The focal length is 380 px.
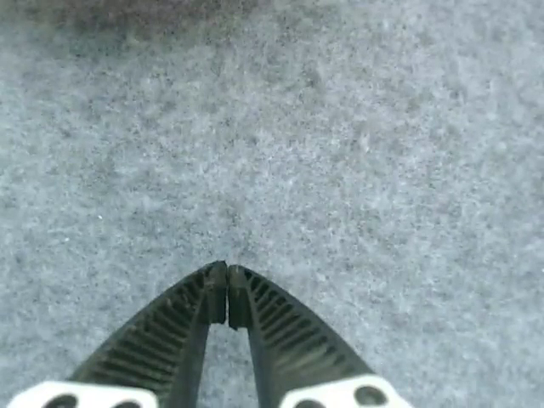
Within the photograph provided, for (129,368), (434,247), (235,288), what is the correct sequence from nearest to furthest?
(129,368) → (235,288) → (434,247)

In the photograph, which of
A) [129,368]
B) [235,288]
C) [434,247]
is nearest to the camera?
[129,368]

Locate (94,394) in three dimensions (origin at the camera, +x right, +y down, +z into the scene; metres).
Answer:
(-0.034, 0.035, 0.071)

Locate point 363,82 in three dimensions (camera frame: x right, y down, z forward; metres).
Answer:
(0.032, -0.046, 0.146)

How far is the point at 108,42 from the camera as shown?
0.154 metres

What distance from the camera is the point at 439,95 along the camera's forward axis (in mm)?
144

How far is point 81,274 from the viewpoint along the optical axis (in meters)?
0.141

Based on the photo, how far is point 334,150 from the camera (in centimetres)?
14.3

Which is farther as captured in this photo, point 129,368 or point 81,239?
point 81,239

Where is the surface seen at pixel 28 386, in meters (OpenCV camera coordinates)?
(-0.089, 0.065, 0.135)

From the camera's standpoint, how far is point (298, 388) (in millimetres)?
78

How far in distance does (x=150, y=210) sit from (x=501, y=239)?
0.127m

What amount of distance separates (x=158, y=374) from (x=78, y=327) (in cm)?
7.4

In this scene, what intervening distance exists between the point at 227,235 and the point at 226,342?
38mm

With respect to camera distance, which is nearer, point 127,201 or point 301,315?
point 301,315

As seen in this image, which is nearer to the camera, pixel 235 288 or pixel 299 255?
pixel 235 288

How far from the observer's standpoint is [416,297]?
0.134 meters

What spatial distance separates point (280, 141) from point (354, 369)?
8.7 cm

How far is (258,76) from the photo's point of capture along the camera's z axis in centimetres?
14.9

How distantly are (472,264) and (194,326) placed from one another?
9.8cm

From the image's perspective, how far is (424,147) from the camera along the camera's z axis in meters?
0.142

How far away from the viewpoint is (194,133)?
0.146 meters

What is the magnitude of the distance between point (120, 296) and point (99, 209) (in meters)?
0.033
